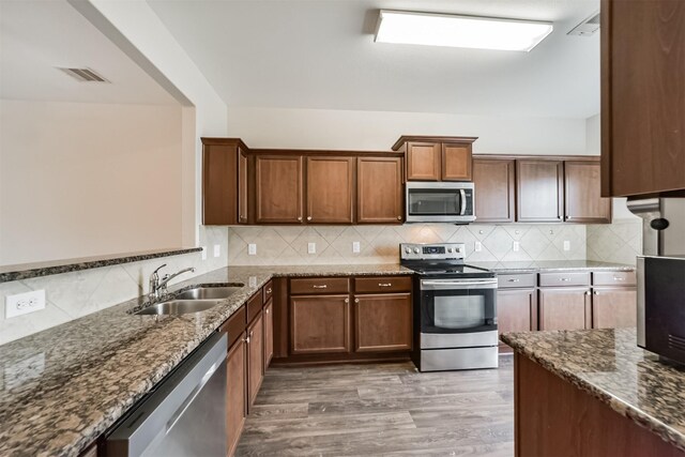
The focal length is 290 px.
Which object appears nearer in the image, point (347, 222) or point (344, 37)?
point (344, 37)

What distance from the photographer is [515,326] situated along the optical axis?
3043 mm

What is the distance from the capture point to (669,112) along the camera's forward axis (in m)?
0.63

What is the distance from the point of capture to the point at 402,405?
2219mm

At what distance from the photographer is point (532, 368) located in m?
1.01

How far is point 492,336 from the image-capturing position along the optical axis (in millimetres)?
2836

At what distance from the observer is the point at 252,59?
2490 millimetres

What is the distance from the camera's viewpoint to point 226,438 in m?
1.49

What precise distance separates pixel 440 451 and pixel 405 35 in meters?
2.77

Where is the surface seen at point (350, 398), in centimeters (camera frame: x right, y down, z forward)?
(6, 134, 230)

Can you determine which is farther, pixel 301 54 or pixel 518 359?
pixel 301 54

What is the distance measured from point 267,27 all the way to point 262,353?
2467mm

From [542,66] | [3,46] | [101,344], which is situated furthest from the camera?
[542,66]

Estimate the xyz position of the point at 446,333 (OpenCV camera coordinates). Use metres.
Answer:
(1.00, 1.00, 2.79)

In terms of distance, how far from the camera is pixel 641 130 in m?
0.69

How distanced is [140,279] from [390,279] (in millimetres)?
2060

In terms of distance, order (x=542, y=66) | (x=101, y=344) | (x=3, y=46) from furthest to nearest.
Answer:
1. (x=542, y=66)
2. (x=3, y=46)
3. (x=101, y=344)

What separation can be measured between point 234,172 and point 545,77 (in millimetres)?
3126

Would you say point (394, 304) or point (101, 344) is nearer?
point (101, 344)

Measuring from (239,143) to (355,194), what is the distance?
127cm

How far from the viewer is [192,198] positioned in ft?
8.44

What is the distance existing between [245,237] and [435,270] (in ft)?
7.00

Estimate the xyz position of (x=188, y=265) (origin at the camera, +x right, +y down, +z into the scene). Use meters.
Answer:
(-1.29, 0.32, 2.46)
